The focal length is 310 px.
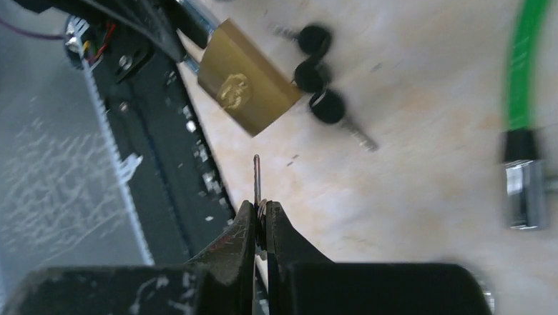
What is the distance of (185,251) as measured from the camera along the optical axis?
1.004 feet

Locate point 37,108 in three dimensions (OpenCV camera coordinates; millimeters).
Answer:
(-354, -71, 443)

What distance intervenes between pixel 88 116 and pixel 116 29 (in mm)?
115

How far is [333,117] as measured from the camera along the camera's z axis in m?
0.24

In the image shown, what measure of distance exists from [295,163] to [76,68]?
33.7cm

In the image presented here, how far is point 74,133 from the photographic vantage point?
40.0 cm

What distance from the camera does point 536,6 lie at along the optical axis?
18.1cm

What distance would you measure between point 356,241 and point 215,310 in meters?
0.21

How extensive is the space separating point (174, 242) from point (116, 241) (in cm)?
9.4

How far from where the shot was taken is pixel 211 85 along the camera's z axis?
0.17 metres

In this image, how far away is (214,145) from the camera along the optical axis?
30.1 centimetres

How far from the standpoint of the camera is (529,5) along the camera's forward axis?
183 millimetres

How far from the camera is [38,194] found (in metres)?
0.44

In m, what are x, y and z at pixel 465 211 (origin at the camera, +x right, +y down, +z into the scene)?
(0.123, 0.036, 0.205)

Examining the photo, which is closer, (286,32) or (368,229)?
(368,229)

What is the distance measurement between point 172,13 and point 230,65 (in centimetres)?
3.9

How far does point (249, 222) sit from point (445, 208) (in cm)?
16.0

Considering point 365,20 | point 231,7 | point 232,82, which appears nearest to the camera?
point 232,82

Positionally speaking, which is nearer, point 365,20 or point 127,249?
point 365,20

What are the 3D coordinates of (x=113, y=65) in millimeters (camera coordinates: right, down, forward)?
(-194, -108, 358)

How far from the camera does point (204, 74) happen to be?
16.3 centimetres

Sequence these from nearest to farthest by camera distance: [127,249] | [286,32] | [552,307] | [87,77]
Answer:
1. [552,307]
2. [286,32]
3. [127,249]
4. [87,77]

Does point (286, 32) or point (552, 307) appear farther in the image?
point (286, 32)
